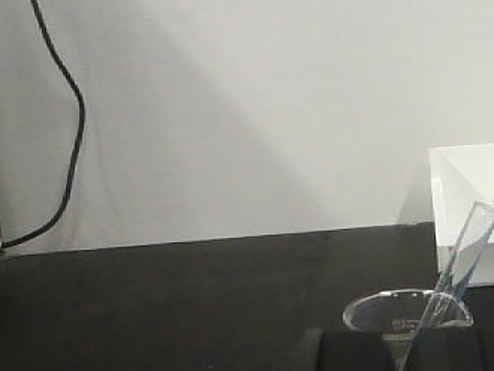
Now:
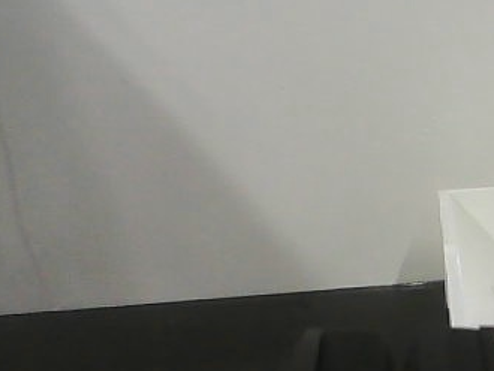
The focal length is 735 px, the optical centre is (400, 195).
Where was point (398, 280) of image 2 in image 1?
[399, 220]
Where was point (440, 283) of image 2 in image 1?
[431, 222]
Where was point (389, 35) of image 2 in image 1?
[392, 28]
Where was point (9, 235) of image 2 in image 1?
[95, 185]
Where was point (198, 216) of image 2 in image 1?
[243, 170]
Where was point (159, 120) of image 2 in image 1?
[213, 95]
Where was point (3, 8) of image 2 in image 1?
[95, 8]
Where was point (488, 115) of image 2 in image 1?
[468, 91]
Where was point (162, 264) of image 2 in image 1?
[214, 208]
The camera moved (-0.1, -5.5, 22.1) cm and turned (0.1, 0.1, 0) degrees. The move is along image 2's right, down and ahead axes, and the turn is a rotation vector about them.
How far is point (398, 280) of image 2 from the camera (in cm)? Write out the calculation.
In image 1: (399, 220)
Lens distortion: small
Without the rotation = (399, 220) rotated by (-0.1, -0.1, 0) degrees = (398, 221)
Disparity in y = 221 − 280 = -59 px
Pixels from centre = 221 − 195 = 26 px
Depth = (focal length × move down − pixels from centre × move ahead) / disparity = (735 × (-5.5) − 26 × 22.1) / (-59) = (-4042.5 − 574.6) / (-59) = -4617.1 / (-59) = 78.3 cm
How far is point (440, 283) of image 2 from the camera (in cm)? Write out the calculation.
In image 1: (431, 222)
Lens distortion: small
Without the rotation = (431, 222) rotated by (-0.1, -0.1, 0) degrees = (430, 223)
Disparity in y = 223 − 283 = -60 px
Pixels from centre = 223 − 195 = 28 px
Depth = (focal length × move down − pixels from centre × move ahead) / disparity = (735 × (-5.5) − 28 × 22.1) / (-60) = (-4042.5 − 618.8) / (-60) = -4661.3 / (-60) = 77.7 cm
